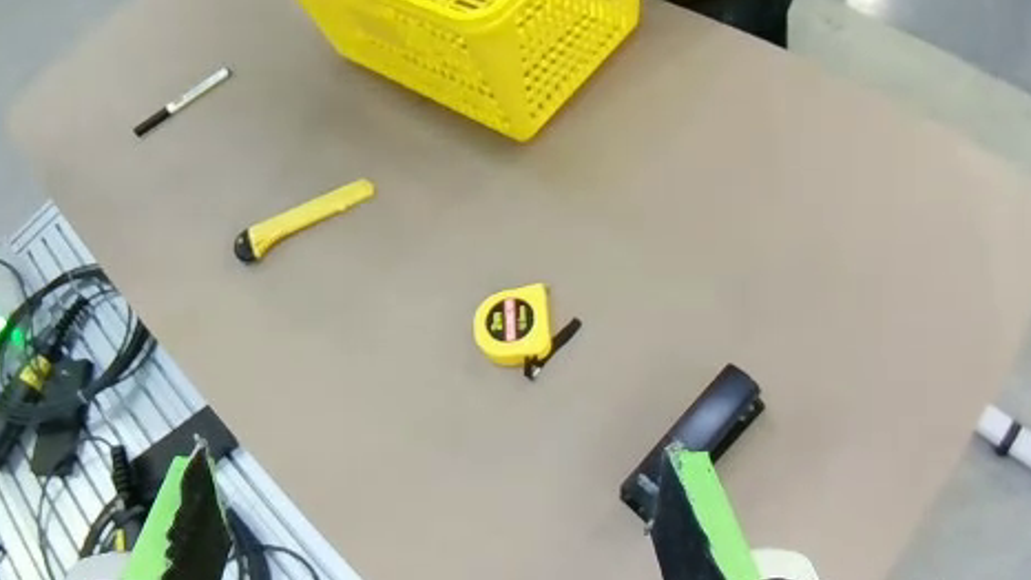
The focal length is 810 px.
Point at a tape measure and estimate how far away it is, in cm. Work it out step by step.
Pixel: (512, 330)
Opposite edges: (489, 359), (547, 301)
Size in the image = √((547 − 489)² + (359 − 301)²) = 82 px
Real size ≈ 6.3 cm
Distance from the camera = focal length × real size / size in the image = 810 × 6.3 / 82 = 62.2 cm
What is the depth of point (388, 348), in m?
0.65
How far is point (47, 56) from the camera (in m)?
2.93
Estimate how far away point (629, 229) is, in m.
0.65
